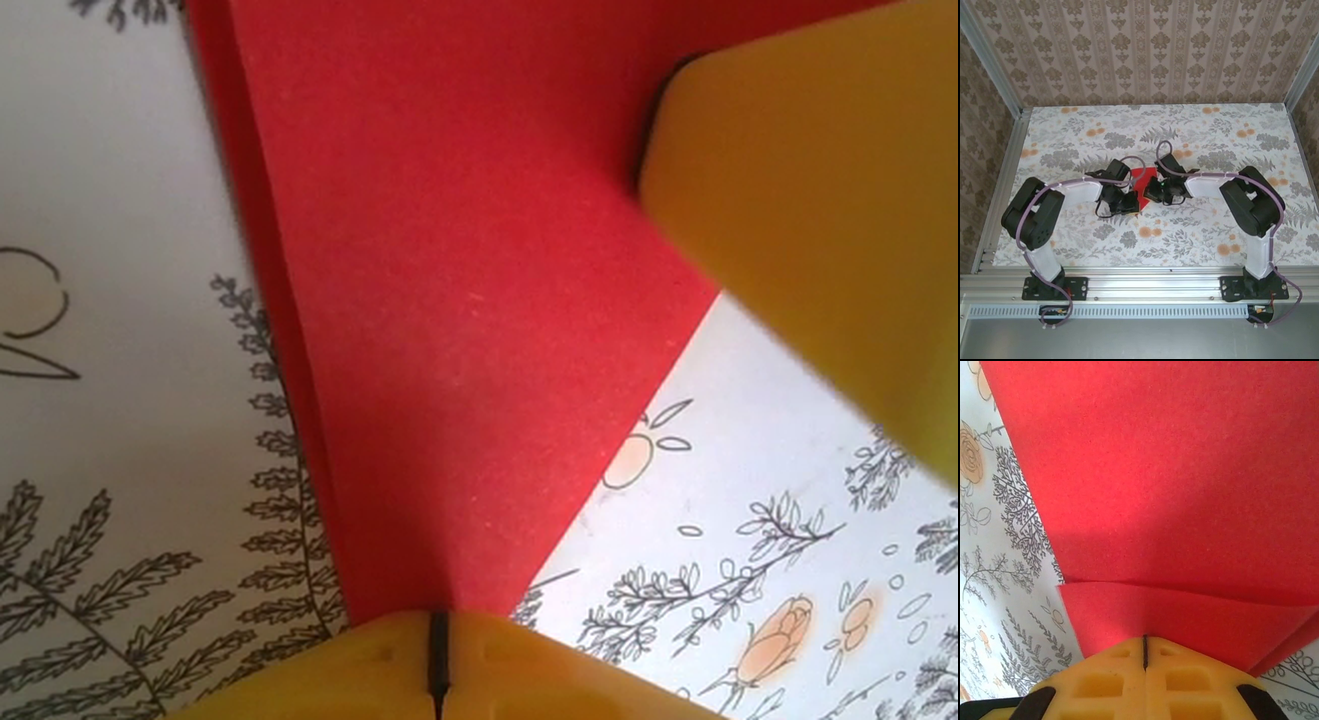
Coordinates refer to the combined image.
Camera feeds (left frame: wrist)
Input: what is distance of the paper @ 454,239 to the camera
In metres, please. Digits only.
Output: 0.074
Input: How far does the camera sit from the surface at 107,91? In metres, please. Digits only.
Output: 0.055
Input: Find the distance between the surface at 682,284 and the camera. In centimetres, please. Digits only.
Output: 9.3
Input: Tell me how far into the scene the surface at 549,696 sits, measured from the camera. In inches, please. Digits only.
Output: 2.8
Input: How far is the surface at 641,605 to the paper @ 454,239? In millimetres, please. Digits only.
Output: 69
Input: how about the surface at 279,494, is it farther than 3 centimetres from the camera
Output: yes
